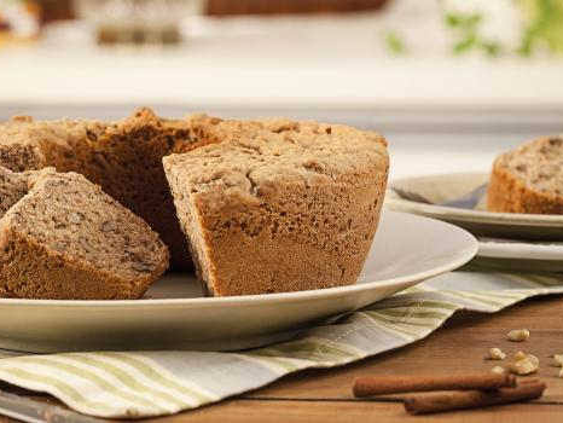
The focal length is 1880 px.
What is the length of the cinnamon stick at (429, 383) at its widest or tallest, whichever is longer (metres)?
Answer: Roughly 0.065 m at its longest.
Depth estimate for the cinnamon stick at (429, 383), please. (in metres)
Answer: The depth is 0.759 m.
